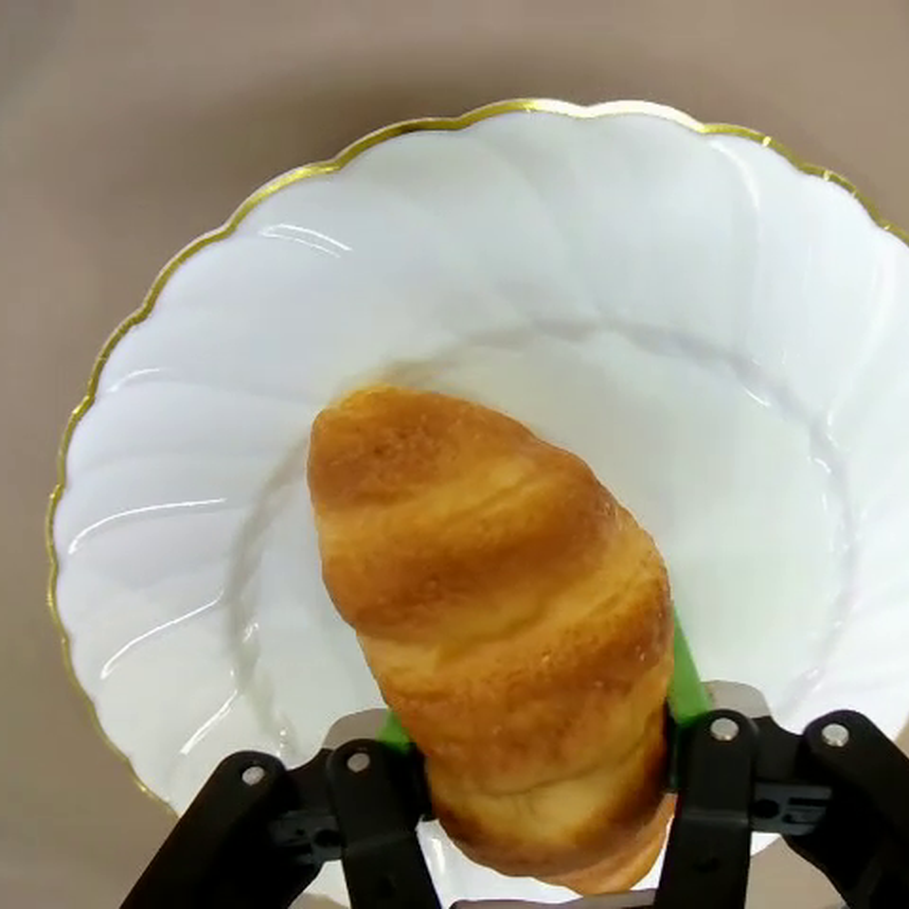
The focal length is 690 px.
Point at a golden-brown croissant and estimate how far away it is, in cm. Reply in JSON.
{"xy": [502, 646], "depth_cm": 10.3}
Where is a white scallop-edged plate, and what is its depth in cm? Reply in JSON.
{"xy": [796, 379], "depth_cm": 12.3}
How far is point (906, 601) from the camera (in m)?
0.150
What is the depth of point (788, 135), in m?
0.114
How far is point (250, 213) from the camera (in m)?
0.099
